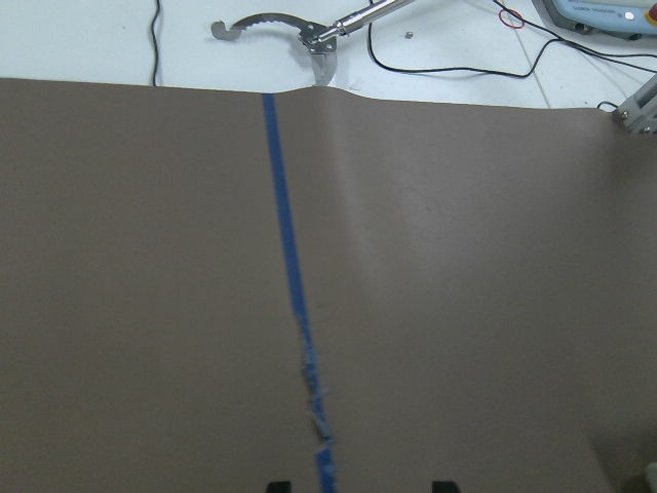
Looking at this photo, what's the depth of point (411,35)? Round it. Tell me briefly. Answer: Along the camera's viewing axis, point (411,35) is 65 centimeters out.
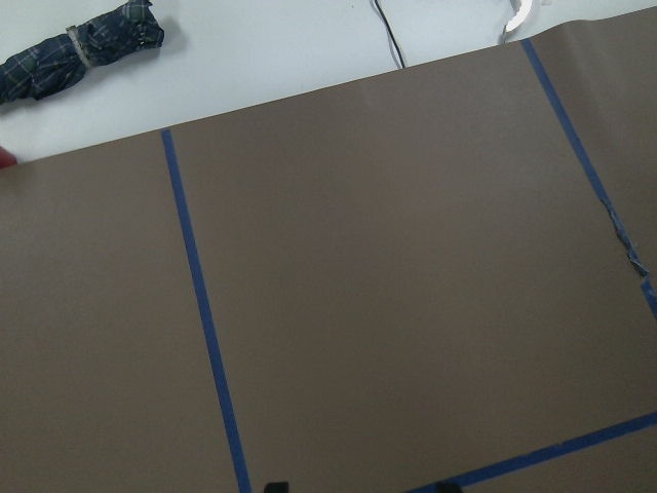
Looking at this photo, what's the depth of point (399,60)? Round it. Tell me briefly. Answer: Along the camera's viewing axis, point (399,60) is 55 centimeters out.
